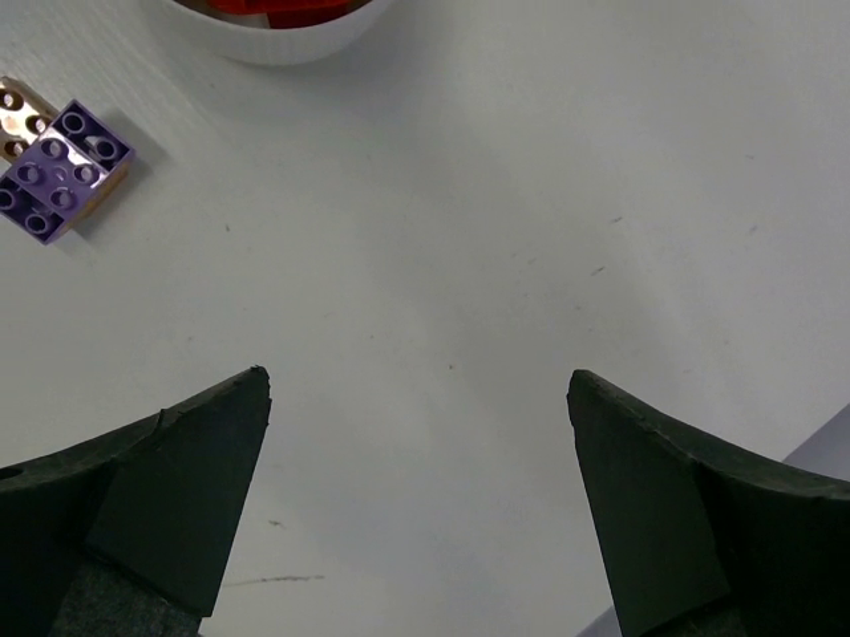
Please estimate the fingertips' distance from the dish at pixel x=286, y=51.
1) 0.037 meters
2) 0.077 meters
3) 0.161 meters
-> 3
